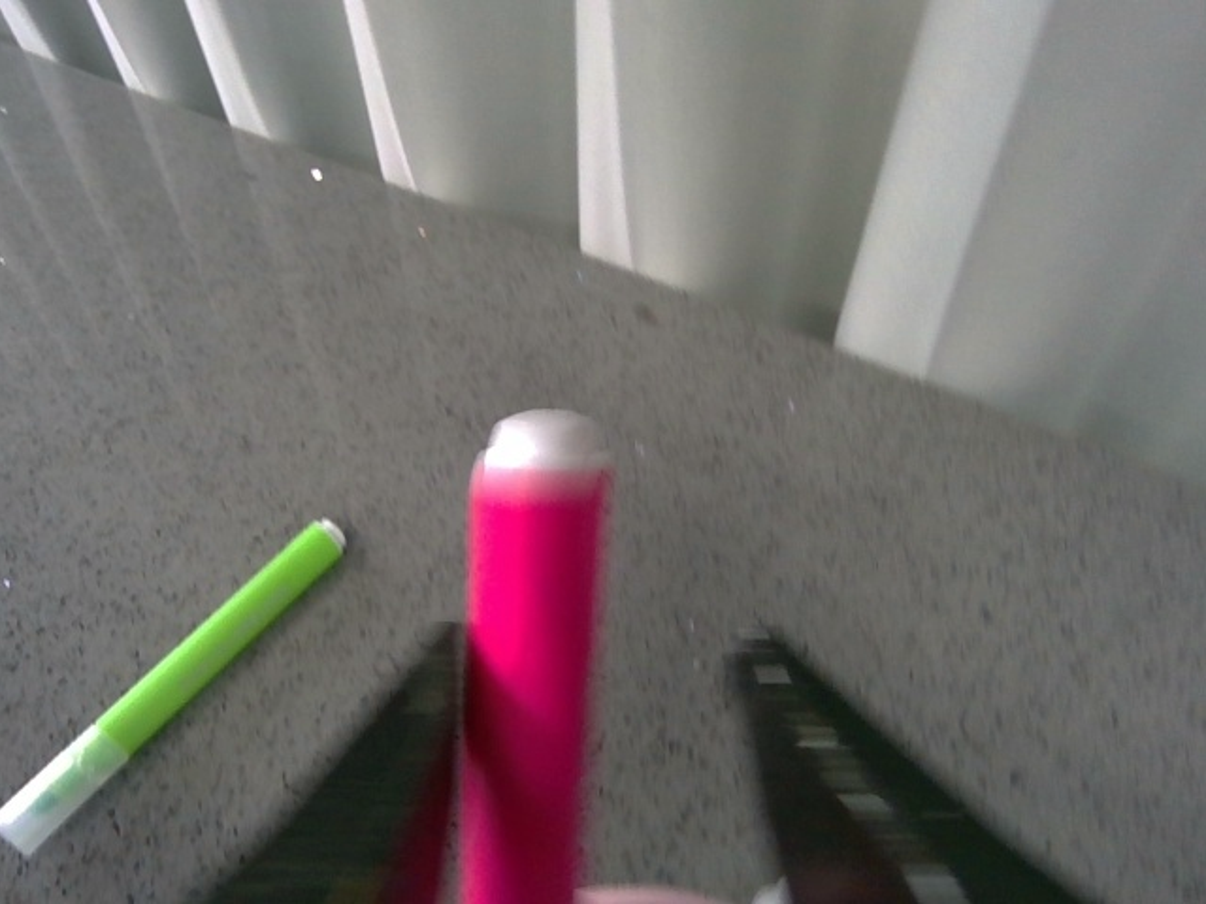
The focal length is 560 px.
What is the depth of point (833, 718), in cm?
6.3
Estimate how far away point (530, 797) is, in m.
0.074
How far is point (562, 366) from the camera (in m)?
0.260
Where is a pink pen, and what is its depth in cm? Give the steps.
Position in the image: (539, 481)
Opposite edges: (469, 653), (588, 662)
Span in pixels = √((588 − 469)² + (662 − 653)²) = 119 px
Physical span ≈ 1.6 cm
Depth = focal length × physical span / span in pixels = 560 × 1.6 / 119 = 7.5 cm
